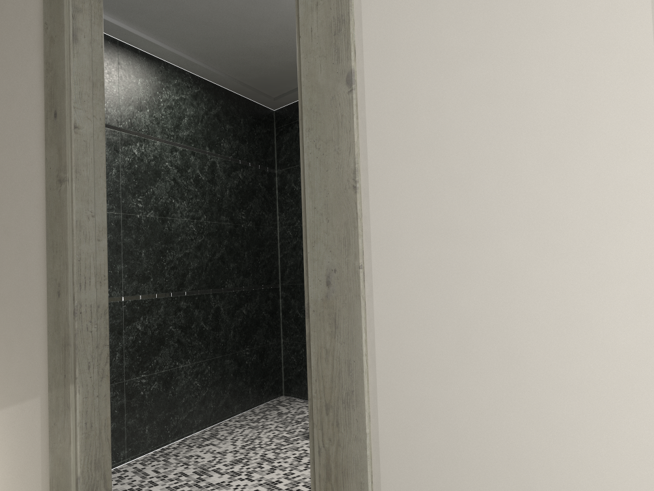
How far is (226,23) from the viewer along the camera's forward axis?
12.6 feet

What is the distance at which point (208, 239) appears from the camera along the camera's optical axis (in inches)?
188

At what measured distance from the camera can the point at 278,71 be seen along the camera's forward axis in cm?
475

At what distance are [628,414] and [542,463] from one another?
241mm

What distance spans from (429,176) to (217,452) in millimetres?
3136

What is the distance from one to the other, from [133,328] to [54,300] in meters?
1.68

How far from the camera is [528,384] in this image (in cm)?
136

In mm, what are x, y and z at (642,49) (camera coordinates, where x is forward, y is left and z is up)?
(1250, -744, 464)

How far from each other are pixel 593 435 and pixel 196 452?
10.7ft

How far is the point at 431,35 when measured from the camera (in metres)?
1.49

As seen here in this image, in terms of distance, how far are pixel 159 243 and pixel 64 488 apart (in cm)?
217

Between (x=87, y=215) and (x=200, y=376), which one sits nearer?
(x=87, y=215)

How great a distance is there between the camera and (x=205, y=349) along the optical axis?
15.3ft

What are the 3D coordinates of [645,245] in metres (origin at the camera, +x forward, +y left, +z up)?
(1.24, -0.74, 0.00)

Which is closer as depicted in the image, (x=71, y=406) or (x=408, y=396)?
(x=408, y=396)

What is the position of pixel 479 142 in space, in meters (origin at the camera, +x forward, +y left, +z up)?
(1.42, -0.39, 0.27)

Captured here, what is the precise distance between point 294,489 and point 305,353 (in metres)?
2.19

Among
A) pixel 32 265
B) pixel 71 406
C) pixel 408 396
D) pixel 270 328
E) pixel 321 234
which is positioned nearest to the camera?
pixel 408 396

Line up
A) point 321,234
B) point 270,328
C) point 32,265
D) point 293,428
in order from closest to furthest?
point 321,234 < point 32,265 < point 293,428 < point 270,328

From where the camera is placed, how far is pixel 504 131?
1.40 meters

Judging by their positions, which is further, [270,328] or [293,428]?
[270,328]

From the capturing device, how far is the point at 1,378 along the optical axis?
2.66 metres

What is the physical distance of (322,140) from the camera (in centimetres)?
164
